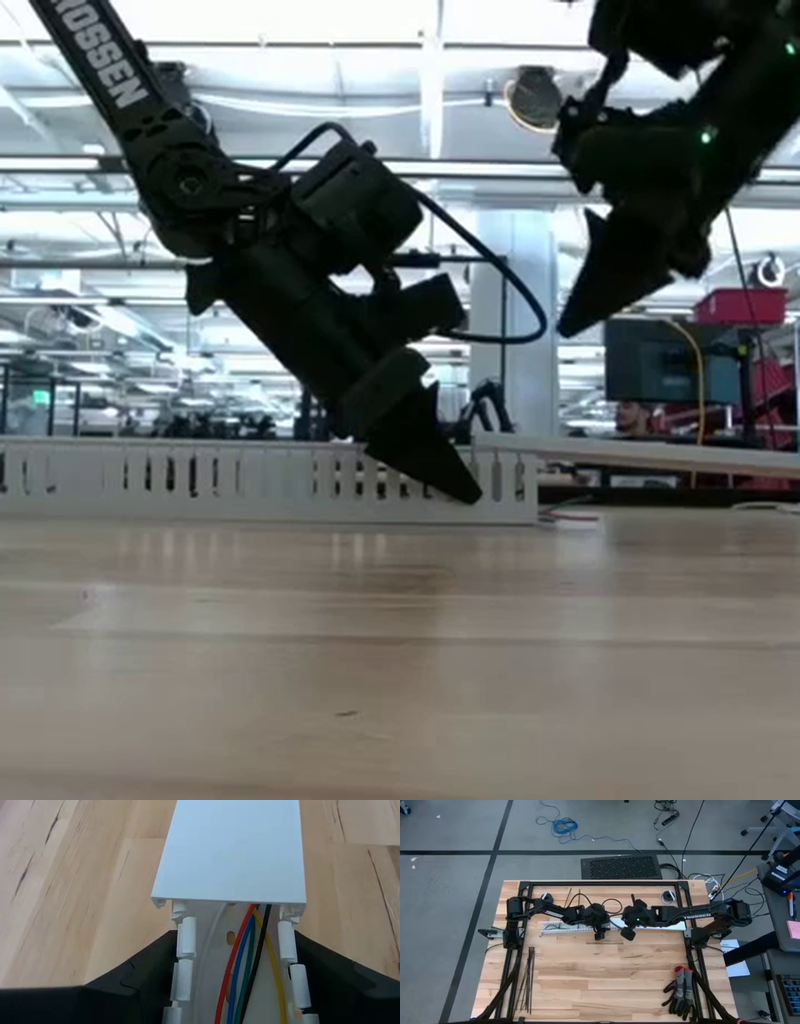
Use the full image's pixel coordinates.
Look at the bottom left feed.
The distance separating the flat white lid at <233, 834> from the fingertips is 1.9 inches.
